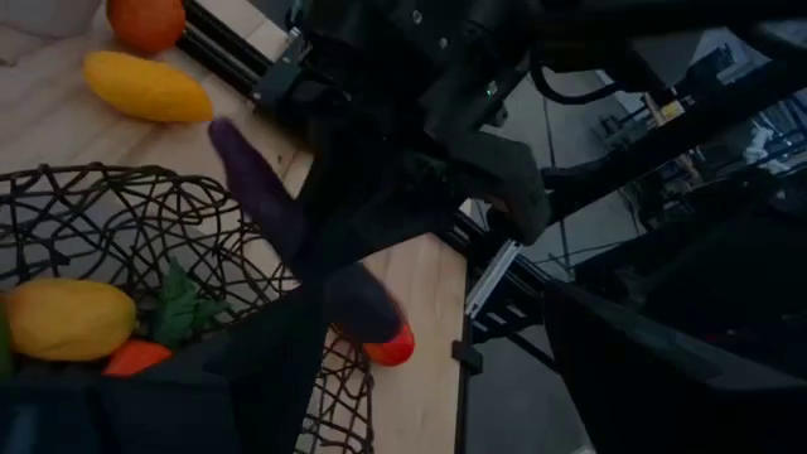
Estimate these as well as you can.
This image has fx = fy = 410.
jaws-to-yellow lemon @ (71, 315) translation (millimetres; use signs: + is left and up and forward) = +228, -86, +130
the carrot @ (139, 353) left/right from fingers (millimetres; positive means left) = +200
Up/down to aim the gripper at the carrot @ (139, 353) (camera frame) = down
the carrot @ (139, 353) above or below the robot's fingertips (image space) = below
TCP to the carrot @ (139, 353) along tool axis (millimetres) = 142
